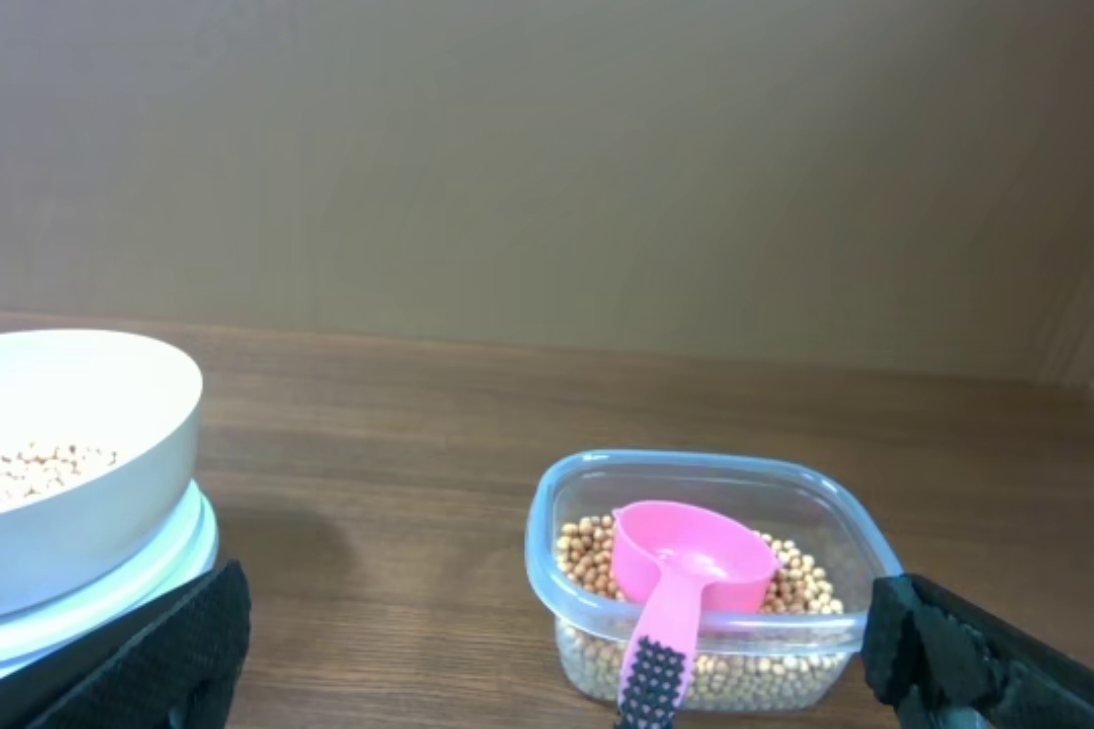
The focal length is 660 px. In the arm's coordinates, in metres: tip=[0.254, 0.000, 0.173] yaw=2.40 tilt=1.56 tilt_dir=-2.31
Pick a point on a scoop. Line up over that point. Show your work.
Scoop: at (722, 559)
Going straight down, the gripper lands: below the picture
Gap right in the picture ≈ 0.083 m
Gap up in the picture ≈ 0.175 m
Picture right, in the arm's axes = (cos(yaw), sin(yaw)) = (cos(2.40), sin(2.40)) = (-0.737, 0.675)
Picture up, in the arm's axes = (-sin(yaw), cos(yaw)) = (-0.675, -0.737)
Move = gap right × picture right + gap up × picture up = 0.083 × (-0.737, 0.675) + 0.175 × (-0.675, -0.737) = (-0.179, -0.073) m
Goal = tip + move = (0.254, 0.000) + (-0.179, -0.073) = (0.075, -0.073) m
Length of the move = √((-0.179)² + (-0.073)²) = 0.193 m
Already lined up (within 0.02 m)? 0.193 ≥ 0.02, so no
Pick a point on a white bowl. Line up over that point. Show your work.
White bowl: at (100, 387)
Going straight down, the gripper lands: below the picture
Gap right in the picture ≈ -0.249 m
Gap up in the picture ≈ 0.241 m
Picture right, in the arm's axes = (cos(yaw), sin(yaw)) = (cos(2.40), sin(2.40)) = (-0.737, 0.675)
Picture up, in the arm's axes = (-sin(yaw), cos(yaw)) = (-0.675, -0.737)
Move = gap right × picture right + gap up × picture up = -0.249 × (-0.737, 0.675) + 0.241 × (-0.675, -0.737) = (0.021, -0.346) m
Goal = tip + move = (0.254, 0.000) + (0.021, -0.346) = (0.275, -0.346) m
Length of the move = √(0.021² + (-0.346)²) = 0.347 m
Already lined up (within 0.02 m)? 0.347 ≥ 0.02, so no
